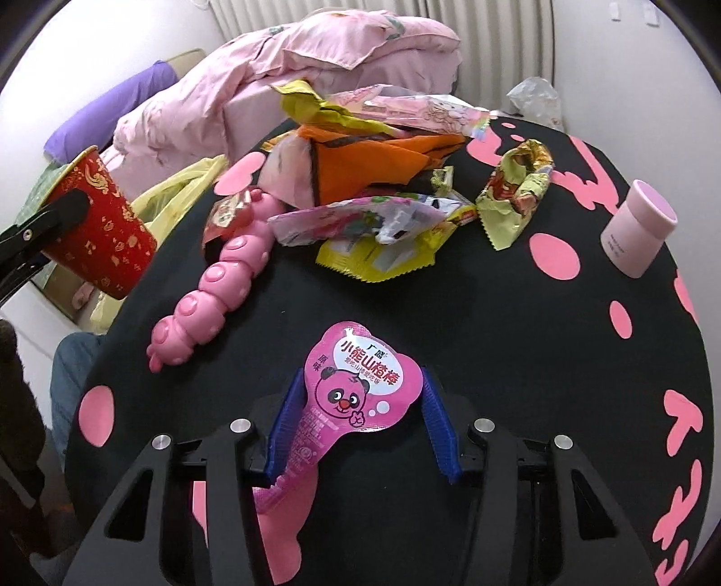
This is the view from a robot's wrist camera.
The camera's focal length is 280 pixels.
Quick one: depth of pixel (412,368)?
11.4cm.
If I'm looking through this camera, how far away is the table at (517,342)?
Approximately 13.4cm.
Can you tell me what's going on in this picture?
A robot gripper is poised over a pink wrapper with a cartoon panda on a black and pink table, with crumpled wrappers, a segmented pink object and a small pink bottle nearby, while another gripper holds a red patterned cup at the left.
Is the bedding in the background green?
No, the bedding is mostly pink.
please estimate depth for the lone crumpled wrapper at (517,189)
About 17.5cm.
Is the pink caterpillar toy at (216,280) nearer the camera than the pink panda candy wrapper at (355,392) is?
No.
